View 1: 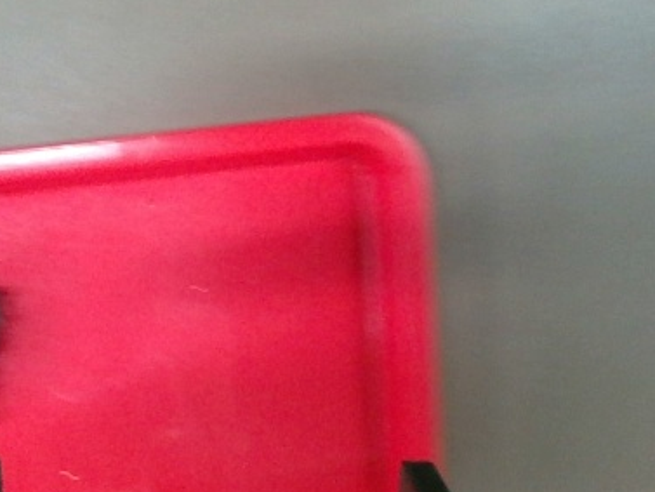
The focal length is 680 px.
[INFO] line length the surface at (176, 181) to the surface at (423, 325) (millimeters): 149
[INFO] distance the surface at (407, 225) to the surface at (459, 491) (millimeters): 178
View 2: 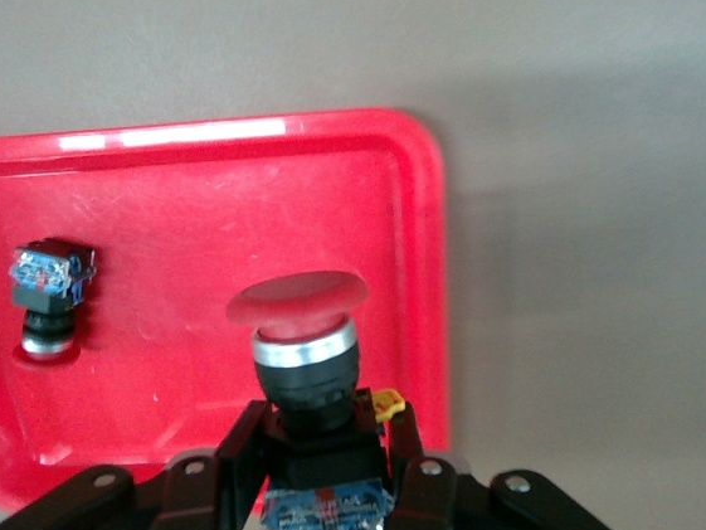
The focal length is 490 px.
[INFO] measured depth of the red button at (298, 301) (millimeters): 127
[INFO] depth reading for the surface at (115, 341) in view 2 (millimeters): 339
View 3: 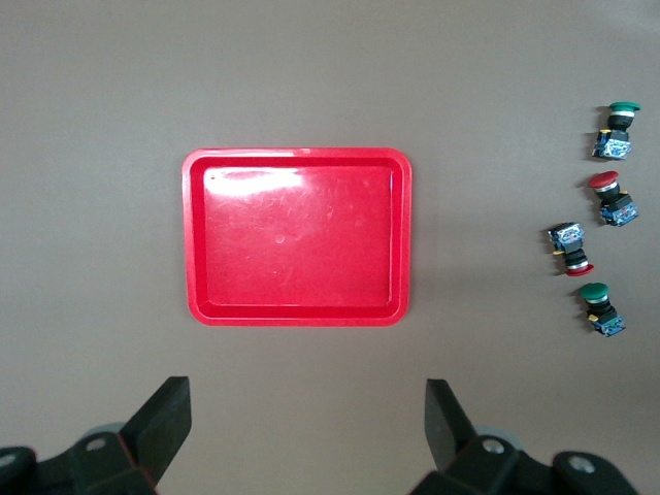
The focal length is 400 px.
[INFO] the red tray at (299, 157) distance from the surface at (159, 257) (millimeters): 271
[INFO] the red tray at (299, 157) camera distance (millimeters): 579
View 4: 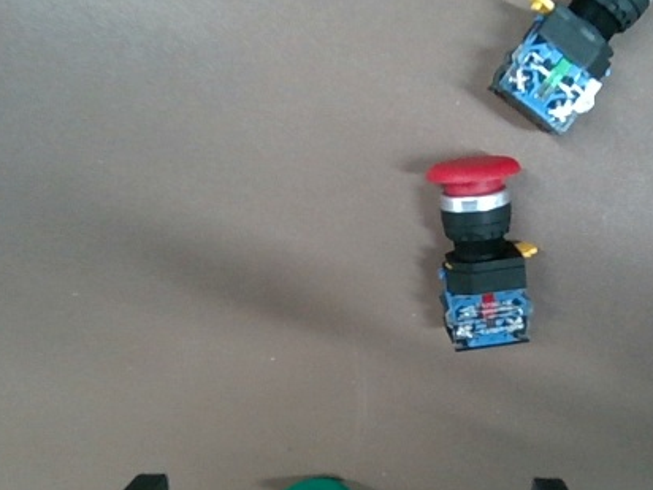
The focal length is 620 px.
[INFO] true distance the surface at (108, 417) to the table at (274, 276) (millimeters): 109
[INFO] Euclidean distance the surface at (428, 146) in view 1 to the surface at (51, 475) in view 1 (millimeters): 278
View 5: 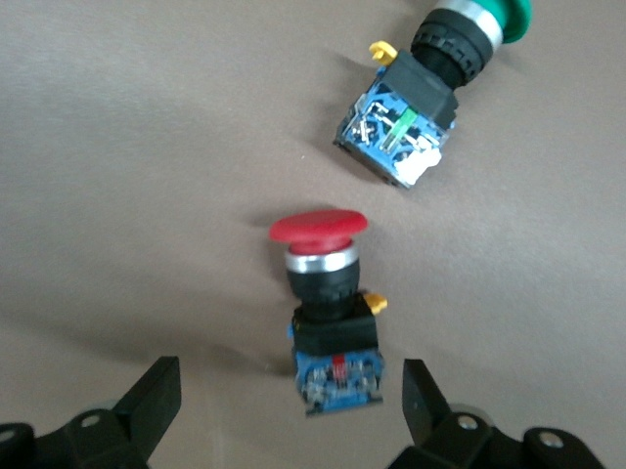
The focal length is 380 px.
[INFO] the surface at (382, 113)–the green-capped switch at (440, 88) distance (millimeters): 23
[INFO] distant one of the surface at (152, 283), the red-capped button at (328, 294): surface at (152, 283)
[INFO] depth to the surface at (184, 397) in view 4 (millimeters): 299
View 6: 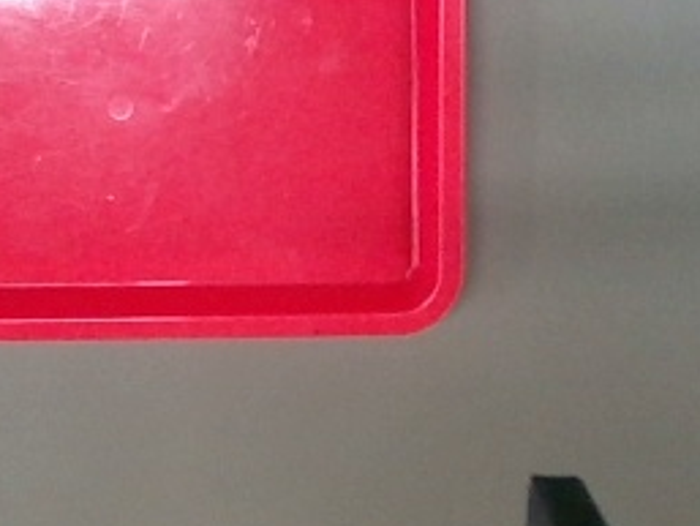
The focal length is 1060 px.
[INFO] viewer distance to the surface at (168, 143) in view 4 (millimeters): 278
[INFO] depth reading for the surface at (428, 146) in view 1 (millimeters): 367
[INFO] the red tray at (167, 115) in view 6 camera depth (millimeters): 609
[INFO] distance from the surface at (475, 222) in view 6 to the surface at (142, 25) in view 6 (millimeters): 228
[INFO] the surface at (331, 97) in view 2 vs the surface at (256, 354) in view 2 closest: surface at (256, 354) in view 2
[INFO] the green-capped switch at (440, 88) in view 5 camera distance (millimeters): 135
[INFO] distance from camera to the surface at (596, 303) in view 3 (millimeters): 609
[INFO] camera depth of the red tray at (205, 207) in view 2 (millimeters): 307
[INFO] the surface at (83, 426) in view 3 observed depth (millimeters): 665
